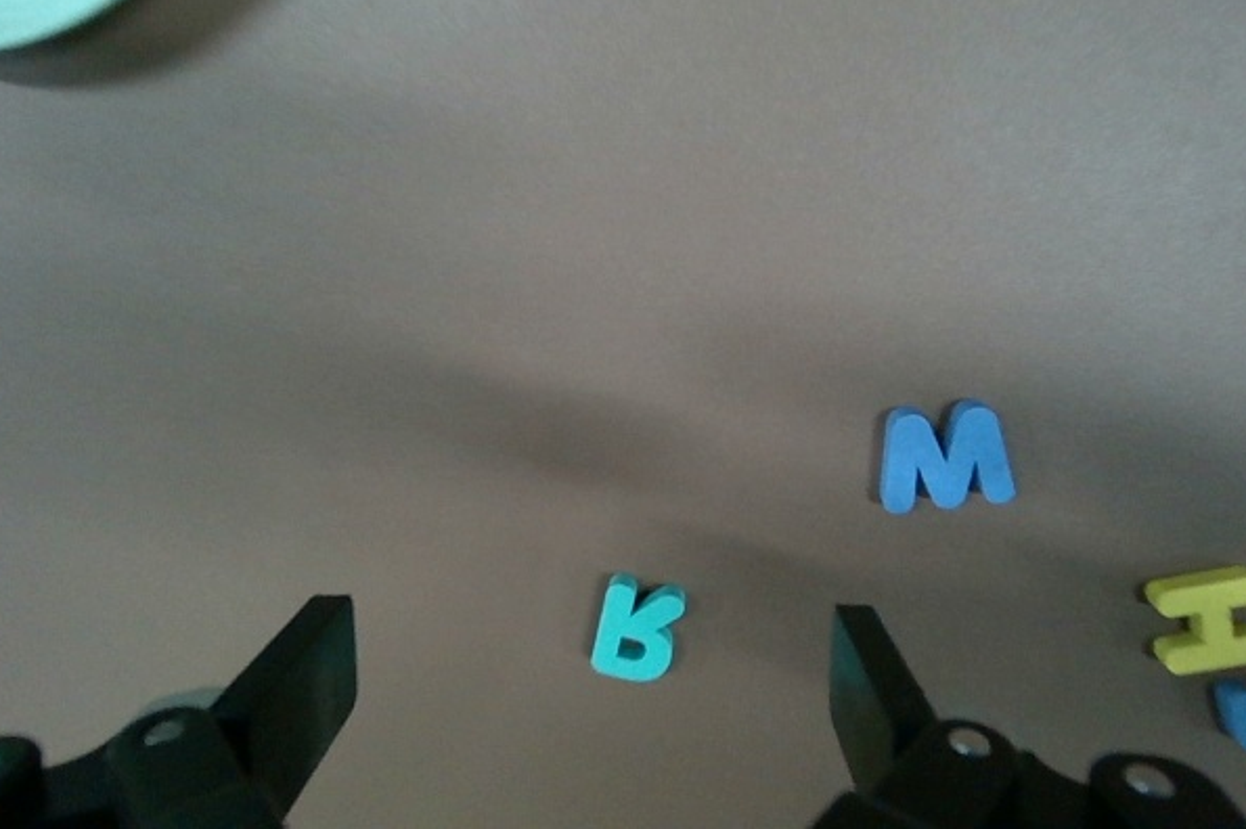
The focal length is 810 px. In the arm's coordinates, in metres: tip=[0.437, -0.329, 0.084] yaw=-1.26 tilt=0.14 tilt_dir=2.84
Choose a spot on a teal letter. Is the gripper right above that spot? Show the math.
Teal letter: at (635, 629)
Going straight down, the gripper lands at: (637, 472)
Gap right in the image ≈ -0.001 m
Gap up in the image ≈ -0.051 m
Image right, in the arm's axes = (cos(yaw), sin(yaw)) = (cos(-1.26), sin(-1.26)) = (0.306, -0.952)
Image up, in the arm's axes = (-sin(yaw), cos(yaw)) = (0.952, 0.306)
Move = gap right × image right + gap up × image up = -0.001 × (0.306, -0.952) + (-0.051) × (0.952, 0.306) = (-0.049, -0.015) m
New position = tip + move = (0.437, -0.329) + (-0.049, -0.015) = (0.388, -0.344) m
Distance to move = √((-0.049)² + (-0.015)²) = 0.051 m
Lined up (within 0.02 m)? 0.051 ≥ 0.02, so no
